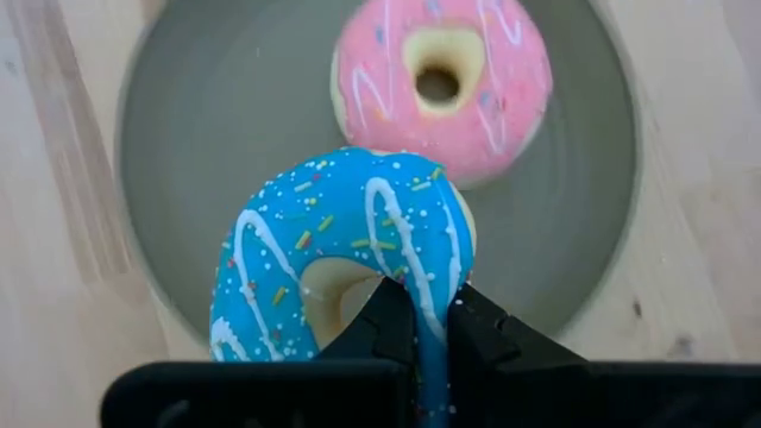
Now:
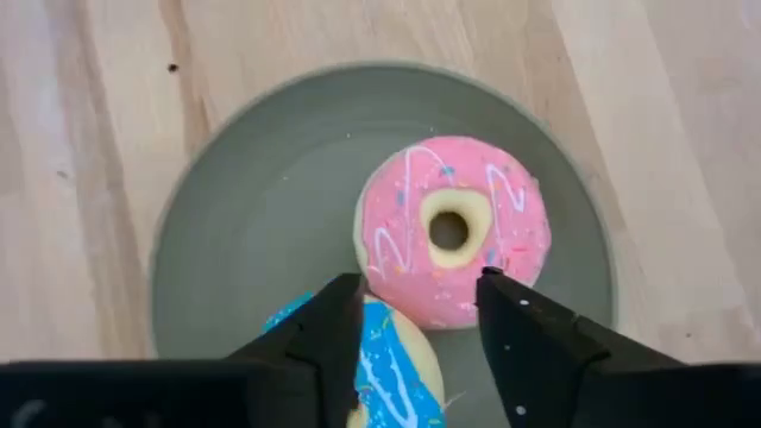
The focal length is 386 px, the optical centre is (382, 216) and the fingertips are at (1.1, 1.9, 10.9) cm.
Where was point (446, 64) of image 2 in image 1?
out of view
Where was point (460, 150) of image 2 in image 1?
out of view
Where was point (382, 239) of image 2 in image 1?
[360, 82]
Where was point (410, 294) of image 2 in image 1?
[395, 141]
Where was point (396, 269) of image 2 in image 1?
[377, 113]
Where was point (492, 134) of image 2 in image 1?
out of view
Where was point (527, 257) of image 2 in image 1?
[526, 98]
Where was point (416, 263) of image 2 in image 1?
[400, 106]
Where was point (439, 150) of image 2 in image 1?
out of view
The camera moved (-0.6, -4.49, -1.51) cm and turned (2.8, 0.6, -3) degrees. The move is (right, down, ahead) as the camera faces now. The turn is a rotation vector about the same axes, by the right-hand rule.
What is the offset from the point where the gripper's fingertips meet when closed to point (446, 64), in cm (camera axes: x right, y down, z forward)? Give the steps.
In image 1: out of view, so can't triangulate
Depth by eye ≈ 18.2 cm
Right of the camera = (x - centre x) * depth / focal length = (446 - 382) * 18.2 / 386 = 3.0 cm
Down from the camera = (y - centre y) * depth / focal length = (64 - 216) * 18.2 / 386 = -7.2 cm
From the fingertips = (right, down, depth) - fingertips = (3.0, -7.2, 18.2) - (1.1, 1.9, 10.9) = (1.9, -9.1, 7.3) cm
Would closing now pinch that exact spot? no
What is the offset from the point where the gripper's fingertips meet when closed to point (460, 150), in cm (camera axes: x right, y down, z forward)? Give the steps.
In image 1: out of view, so can't triangulate
Depth by eye ≈ 14.4 cm
Right of the camera = (x - centre x) * depth / focal length = (460 - 382) * 14.4 / 386 = 2.9 cm
Down from the camera = (y - centre y) * depth / focal length = (150 - 216) * 14.4 / 386 = -2.5 cm
From the fingertips = (right, down, depth) - fingertips = (2.9, -2.5, 14.4) - (1.1, 1.9, 10.9) = (1.8, -4.4, 3.5) cm
Would closing now pinch that exact spot? no
